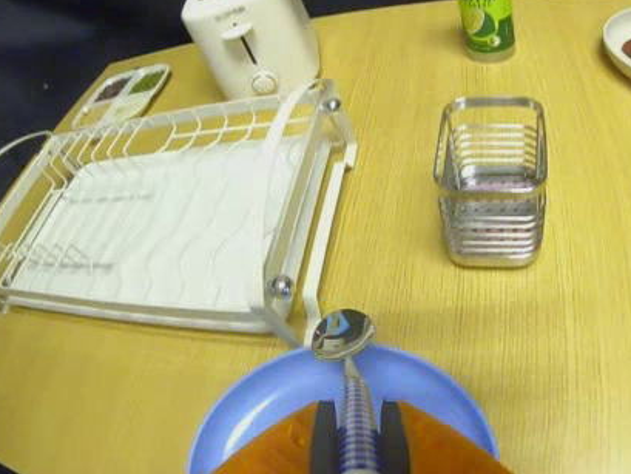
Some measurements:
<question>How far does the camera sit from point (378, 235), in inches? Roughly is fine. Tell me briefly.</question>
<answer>Looking through the camera, point (378, 235) is about 16 in away.</answer>
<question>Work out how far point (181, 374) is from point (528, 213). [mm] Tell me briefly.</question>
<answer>The distance separating point (181, 374) and point (528, 213) is roughly 295 mm.</answer>
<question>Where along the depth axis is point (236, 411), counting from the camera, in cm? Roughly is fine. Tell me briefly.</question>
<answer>The camera is separated from point (236, 411) by 32 cm.</answer>
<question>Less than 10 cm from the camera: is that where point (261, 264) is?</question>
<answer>no</answer>
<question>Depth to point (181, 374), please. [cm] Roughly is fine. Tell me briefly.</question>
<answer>The z-distance from the camera to point (181, 374) is 38 cm.</answer>
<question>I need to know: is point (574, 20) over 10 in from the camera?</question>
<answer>yes</answer>
